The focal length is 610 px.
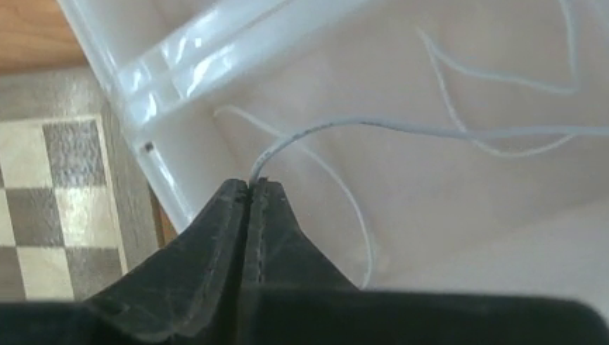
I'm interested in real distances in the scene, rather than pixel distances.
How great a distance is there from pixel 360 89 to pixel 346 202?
48mm

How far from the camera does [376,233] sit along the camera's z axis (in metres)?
0.26

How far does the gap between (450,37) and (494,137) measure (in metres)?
0.04

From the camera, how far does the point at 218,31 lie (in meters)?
0.17

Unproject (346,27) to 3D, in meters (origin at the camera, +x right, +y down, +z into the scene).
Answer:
(0.016, -0.057, 0.236)

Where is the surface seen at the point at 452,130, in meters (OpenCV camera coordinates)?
(0.056, -0.016, 0.233)

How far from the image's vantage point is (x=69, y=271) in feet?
0.95

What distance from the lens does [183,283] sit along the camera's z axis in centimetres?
8.4

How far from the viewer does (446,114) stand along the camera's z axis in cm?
23.5

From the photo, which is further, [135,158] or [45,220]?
[45,220]

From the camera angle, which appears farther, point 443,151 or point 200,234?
point 443,151

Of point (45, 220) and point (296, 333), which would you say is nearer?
point (296, 333)

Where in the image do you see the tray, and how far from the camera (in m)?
(311, 2), 0.166 m

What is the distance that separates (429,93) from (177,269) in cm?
16.7

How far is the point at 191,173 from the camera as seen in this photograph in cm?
23.3

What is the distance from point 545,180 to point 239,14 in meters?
0.13

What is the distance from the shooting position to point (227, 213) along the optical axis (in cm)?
11.7

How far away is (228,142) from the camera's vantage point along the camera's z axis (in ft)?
0.86

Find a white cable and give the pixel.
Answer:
[522,131]
